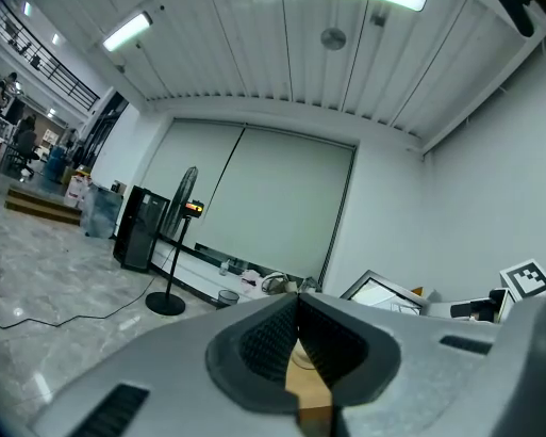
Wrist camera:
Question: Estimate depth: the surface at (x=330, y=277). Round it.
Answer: Approximately 160 cm.

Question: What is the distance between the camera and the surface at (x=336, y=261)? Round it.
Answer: I'd estimate 162 cm.

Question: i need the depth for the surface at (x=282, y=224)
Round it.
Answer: 201 cm.

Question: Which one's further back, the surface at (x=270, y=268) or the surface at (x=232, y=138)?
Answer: Probably the surface at (x=232, y=138).

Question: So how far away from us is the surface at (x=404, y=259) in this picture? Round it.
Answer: 147 cm.

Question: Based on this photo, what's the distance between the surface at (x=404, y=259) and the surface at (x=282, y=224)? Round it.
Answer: Around 155 cm, point to point.

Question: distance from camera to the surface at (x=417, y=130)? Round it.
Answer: That's 149 cm.

